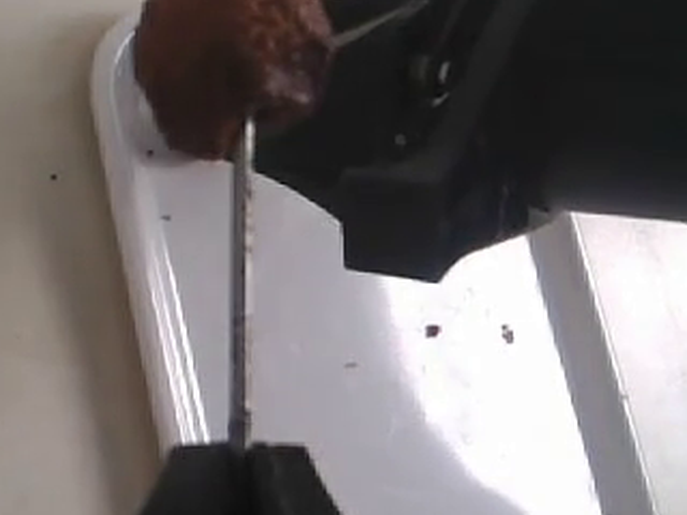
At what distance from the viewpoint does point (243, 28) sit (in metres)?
0.112

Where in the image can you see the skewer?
[241,310]

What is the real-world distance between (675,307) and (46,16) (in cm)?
29.2

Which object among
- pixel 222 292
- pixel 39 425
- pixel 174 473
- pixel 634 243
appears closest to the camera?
pixel 174 473

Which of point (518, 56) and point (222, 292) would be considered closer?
point (518, 56)

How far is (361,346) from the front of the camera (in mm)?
336

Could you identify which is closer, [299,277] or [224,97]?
[224,97]

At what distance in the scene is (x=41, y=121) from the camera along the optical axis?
11.07 inches

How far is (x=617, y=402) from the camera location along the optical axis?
1.330 feet

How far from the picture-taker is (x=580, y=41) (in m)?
0.231

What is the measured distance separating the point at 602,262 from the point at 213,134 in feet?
1.114

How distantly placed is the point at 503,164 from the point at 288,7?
12.3 cm

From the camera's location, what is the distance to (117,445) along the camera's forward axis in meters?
0.274

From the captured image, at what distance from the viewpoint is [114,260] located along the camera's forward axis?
0.937 feet

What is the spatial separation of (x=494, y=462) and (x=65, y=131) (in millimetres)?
181

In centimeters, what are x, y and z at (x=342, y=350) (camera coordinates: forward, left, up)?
(33.0, 0.0, -2.9)

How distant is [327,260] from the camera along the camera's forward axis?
33.5 cm

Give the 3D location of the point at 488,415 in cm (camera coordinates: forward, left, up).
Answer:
(36.7, -4.9, -5.3)
